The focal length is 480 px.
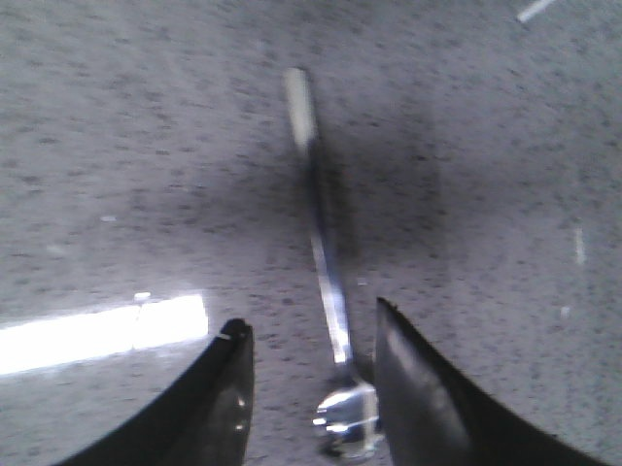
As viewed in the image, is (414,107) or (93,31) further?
(414,107)

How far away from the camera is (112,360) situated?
0.207m

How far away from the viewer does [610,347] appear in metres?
0.243

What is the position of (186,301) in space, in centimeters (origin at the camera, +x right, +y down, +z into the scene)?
(-5.3, 3.5, 20.9)

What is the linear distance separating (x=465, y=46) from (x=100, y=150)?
0.167m

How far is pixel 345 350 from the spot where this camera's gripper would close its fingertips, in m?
0.110

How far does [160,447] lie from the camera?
66 mm

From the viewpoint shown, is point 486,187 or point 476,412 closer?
point 476,412

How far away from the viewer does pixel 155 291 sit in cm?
20.7

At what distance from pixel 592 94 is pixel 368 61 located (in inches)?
4.37

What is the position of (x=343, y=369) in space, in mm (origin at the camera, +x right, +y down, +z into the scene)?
(16, 69, 223)

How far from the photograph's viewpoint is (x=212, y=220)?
208 millimetres

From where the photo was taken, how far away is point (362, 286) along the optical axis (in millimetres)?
221

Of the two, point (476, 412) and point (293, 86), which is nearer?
point (476, 412)

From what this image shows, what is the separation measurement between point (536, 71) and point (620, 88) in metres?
0.045

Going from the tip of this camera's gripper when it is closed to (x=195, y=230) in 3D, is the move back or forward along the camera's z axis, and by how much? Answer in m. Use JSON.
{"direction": "forward", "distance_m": 0.091}

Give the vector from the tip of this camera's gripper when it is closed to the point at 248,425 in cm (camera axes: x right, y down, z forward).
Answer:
(-1.6, 1.4, -0.8)

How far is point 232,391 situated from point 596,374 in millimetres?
225

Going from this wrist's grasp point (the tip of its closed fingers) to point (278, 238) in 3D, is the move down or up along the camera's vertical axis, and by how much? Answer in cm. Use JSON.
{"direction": "up", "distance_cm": 2.5}

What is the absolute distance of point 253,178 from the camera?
8.26 inches

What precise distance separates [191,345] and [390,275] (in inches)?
3.73

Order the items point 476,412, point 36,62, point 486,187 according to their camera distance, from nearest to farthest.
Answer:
point 476,412 → point 36,62 → point 486,187

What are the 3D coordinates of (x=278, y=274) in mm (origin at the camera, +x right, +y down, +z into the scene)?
(-13, 24, 215)

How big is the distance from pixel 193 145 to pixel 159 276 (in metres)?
0.058

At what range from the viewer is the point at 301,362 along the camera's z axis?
219mm

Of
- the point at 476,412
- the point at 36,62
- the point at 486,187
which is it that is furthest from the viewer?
the point at 486,187

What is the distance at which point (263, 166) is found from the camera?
21.0 cm
